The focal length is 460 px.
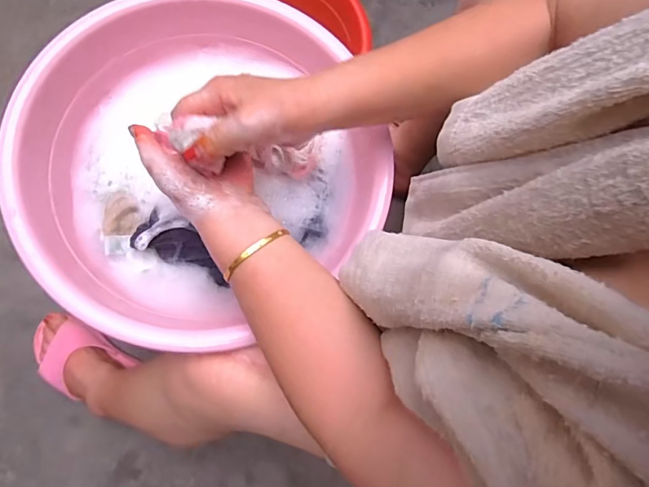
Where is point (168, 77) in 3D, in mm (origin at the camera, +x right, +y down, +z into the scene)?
(-183, -194, 508)

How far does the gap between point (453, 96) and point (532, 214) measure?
140 mm

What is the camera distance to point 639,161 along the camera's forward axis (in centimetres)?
19.6

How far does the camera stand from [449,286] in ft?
0.787

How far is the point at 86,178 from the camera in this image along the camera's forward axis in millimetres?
477

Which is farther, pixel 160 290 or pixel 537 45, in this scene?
pixel 160 290

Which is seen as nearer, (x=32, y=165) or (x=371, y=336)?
(x=371, y=336)

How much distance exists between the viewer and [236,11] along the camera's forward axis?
0.459 meters

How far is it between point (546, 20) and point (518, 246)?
0.179m

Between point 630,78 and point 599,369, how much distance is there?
0.416ft

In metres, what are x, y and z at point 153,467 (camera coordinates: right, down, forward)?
(-0.273, 0.350, 0.738)

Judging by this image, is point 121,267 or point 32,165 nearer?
point 32,165

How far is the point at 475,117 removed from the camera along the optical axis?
320 millimetres

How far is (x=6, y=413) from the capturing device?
0.749 meters

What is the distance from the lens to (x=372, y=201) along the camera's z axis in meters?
0.496

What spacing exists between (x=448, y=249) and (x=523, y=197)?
4.8cm

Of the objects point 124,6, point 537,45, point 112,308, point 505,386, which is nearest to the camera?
point 505,386

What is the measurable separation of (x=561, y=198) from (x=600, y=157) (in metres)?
0.026

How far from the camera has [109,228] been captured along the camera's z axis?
0.461 metres

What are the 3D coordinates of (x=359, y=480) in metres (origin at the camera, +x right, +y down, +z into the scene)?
(0.020, 0.140, 0.289)

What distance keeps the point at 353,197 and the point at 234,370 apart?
21.4cm

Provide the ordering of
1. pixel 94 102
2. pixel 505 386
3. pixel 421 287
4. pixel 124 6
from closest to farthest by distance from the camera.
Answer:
pixel 505 386 < pixel 421 287 < pixel 124 6 < pixel 94 102

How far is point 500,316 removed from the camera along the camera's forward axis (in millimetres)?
199
